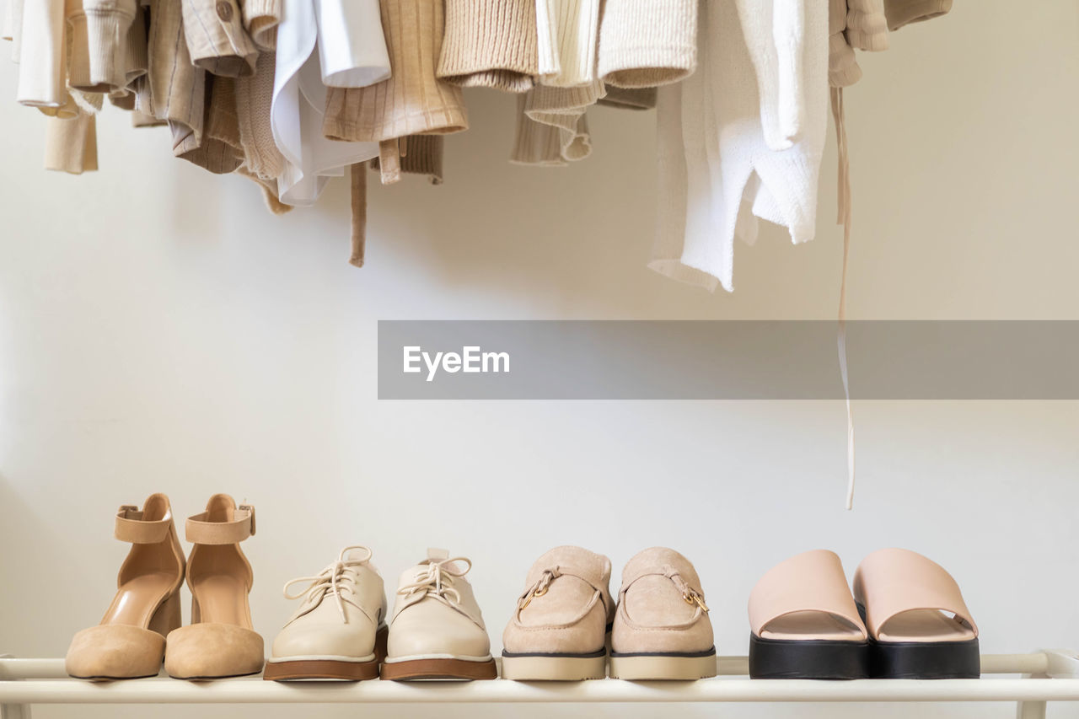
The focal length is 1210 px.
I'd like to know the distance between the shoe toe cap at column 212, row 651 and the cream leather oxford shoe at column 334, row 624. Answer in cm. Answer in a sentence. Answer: The actual distance between the shoe toe cap at column 212, row 651 and the cream leather oxford shoe at column 334, row 624 is close to 10.5 cm.
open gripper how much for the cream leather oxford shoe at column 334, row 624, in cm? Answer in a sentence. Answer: The real width of the cream leather oxford shoe at column 334, row 624 is roughly 10.3 cm.
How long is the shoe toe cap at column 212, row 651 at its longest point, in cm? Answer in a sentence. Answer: Based on the photo, the length of the shoe toe cap at column 212, row 651 is estimated at 8.6 cm.
